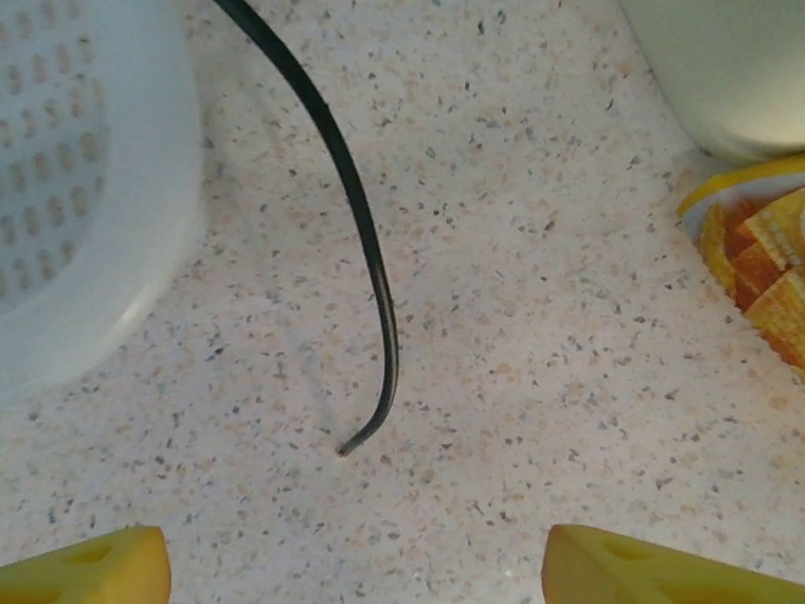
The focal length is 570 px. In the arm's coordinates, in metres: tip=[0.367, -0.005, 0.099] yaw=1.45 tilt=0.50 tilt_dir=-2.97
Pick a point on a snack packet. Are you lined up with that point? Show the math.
Snack packet: pixel (745, 216)
Spot straight below the gripper: (397, 460)
Error right in the picture ≈ 0.094 m
Error up in the picture ≈ 0.068 m
Picture right, in the arm's axes = (cos(yaw), sin(yaw)) = (cos(1.45), sin(1.45)) = (0.121, 0.993)
Picture up, in the arm's axes = (-sin(yaw), cos(yaw)) = (-0.993, 0.121)
Move = error right × picture right + error up × picture up = 0.094 × (0.121, 0.993) + 0.068 × (-0.993, 0.121) = (-0.056, 0.102) m
Goal = tip + move = (0.367, -0.005) + (-0.056, 0.102) = (0.311, 0.097) m
Length of the move = √((-0.056)² + 0.102²) = 0.116 m
Lined up (within 0.02 m)? 0.116 ≥ 0.02, so no
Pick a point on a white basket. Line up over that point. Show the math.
White basket: pixel (58, 216)
Spot straight below the gripper: (397, 460)
Error right in the picture ≈ -0.117 m
Error up in the picture ≈ 0.084 m
Picture right, in the arm's axes = (cos(yaw), sin(yaw)) = (cos(1.45), sin(1.45)) = (0.121, 0.993)
Picture up, in the arm's axes = (-sin(yaw), cos(yaw)) = (-0.993, 0.121)
Move = error right × picture right + error up × picture up = -0.117 × (0.121, 0.993) + 0.084 × (-0.993, 0.121) = (-0.098, -0.106) m
Goal = tip + move = (0.367, -0.005) + (-0.098, -0.106) = (0.269, -0.111) m
Length of the move = √((-0.098)² + (-0.106)²) = 0.144 m
Lined up before moving (within 0.02 m)? 0.144 ≥ 0.02, so no
